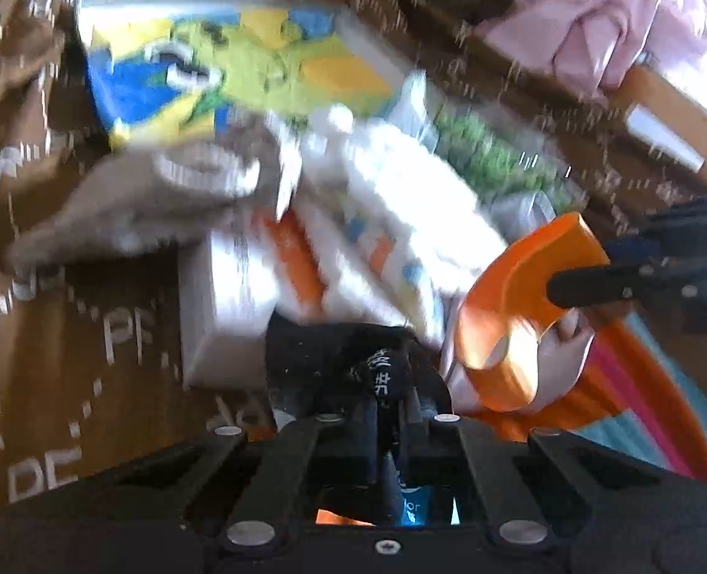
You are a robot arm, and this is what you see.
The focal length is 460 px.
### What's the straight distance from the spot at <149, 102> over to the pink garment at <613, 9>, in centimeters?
about 60.4 centimeters

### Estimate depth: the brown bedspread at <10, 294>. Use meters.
about 0.162 meters

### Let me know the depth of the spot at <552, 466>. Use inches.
about 3.1 inches

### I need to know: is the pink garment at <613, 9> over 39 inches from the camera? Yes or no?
no

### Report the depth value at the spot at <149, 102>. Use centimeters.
about 33.3 centimeters

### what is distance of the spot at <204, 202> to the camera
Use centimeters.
about 17.9 centimeters

